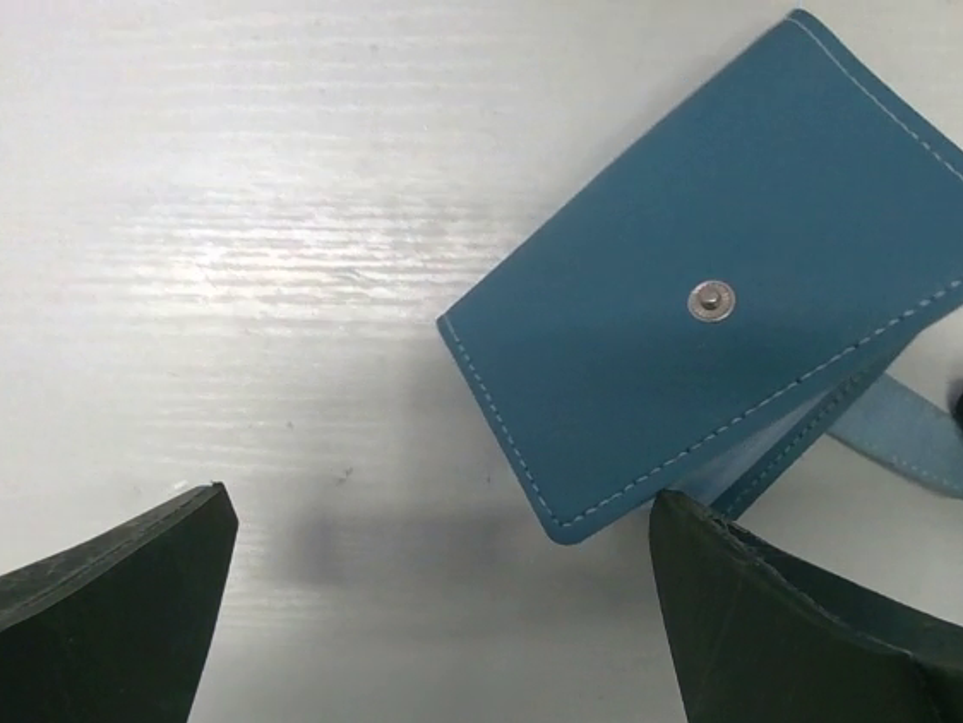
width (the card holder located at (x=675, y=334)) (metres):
0.102
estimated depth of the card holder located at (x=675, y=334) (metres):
0.149
